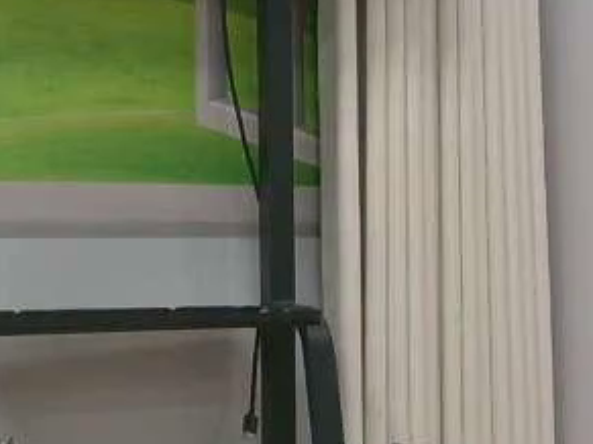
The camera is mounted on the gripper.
Of the surface at (410, 119) and the surface at (335, 426), which lies nearer to the camera? surface at (335, 426)
I'd like the distance from the camera to the surface at (90, 218). Measure in feet. Just the number. 4.0
Tell me how far into the scene the surface at (406, 49) sits, measured from the camera. Measure in feet. Just the number. 4.2
What's the spatial distance between the surface at (435, 235) and the surface at (410, 119) in feet? Just the number. 0.6
Please tell me the depth of the surface at (435, 235) as seen from the camera. Measure in feet. Just the number. 4.2
distance from camera to the surface at (102, 361) in feet? Just the number. 3.9
Say the depth of the surface at (241, 361). Measure in feet. Just the number. 4.3
